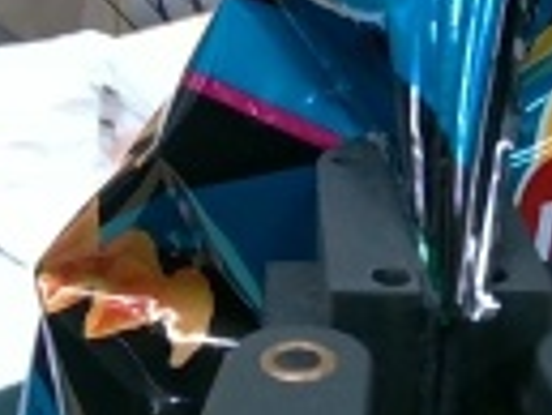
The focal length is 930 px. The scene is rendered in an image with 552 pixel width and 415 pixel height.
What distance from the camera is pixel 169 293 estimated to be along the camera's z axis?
0.133 m

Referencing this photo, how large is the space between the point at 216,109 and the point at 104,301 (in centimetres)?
3.2

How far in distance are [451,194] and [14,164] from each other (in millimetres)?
363

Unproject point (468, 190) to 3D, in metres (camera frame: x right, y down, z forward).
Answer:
(0.020, -0.002, 0.094)

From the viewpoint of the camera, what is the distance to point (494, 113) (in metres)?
0.096

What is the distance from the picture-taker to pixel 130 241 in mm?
140

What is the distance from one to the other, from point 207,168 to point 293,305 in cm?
4.7

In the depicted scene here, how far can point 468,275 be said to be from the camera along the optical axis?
0.088 metres

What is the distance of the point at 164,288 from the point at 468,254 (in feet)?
0.186

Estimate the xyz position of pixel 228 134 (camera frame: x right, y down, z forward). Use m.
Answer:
(-0.006, -0.010, 0.129)

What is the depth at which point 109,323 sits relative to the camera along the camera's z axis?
0.424ft

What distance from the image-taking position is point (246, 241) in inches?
5.08

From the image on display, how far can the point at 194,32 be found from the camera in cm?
70.3

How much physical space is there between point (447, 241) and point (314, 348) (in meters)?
0.023

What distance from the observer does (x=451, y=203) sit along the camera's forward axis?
93 millimetres

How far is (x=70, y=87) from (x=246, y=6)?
1.010 feet

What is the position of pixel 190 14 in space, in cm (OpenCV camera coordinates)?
(-18.6, -42.0, 200.5)

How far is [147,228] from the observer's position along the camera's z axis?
0.456 feet
